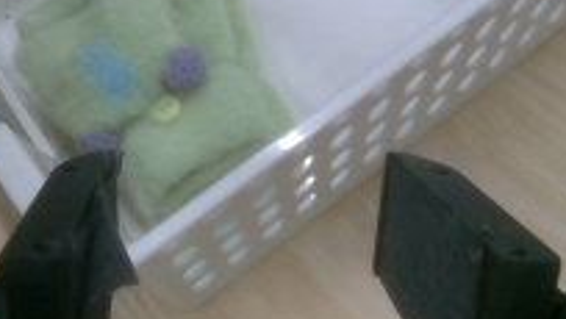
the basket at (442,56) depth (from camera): 18.8 cm
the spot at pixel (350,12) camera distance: 27.8 cm
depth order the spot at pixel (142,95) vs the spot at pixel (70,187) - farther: the spot at pixel (142,95)
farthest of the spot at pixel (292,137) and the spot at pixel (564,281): the spot at pixel (564,281)
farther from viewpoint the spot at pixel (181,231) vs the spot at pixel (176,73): the spot at pixel (176,73)
